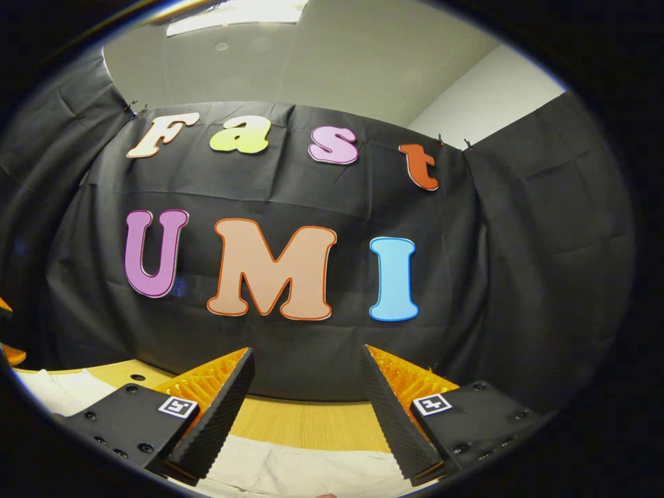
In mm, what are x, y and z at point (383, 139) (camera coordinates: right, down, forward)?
(249, -565, 884)

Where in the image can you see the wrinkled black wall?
(528, 263)

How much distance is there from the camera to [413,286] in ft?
2.33

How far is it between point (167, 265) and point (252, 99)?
6.605ft

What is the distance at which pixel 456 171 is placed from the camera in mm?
951

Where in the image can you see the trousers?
(292, 478)

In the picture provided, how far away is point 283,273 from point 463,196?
891 mm

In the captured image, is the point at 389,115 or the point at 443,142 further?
the point at 389,115

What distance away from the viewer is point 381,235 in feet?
2.41

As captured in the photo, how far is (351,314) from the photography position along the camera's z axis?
0.65 meters

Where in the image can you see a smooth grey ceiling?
(333, 68)

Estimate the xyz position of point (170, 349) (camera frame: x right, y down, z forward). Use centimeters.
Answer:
(-49.0, 35.6, 48.3)

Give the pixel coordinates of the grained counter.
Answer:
[306,425]

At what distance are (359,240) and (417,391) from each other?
637mm

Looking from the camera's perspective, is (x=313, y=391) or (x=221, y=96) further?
(x=221, y=96)

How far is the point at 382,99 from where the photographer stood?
5.403 ft

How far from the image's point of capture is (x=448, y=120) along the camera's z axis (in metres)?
1.35

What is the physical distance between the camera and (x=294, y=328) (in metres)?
0.61

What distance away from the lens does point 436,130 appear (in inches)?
58.72

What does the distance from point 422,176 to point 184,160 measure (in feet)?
3.07

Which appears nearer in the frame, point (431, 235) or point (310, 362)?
point (310, 362)
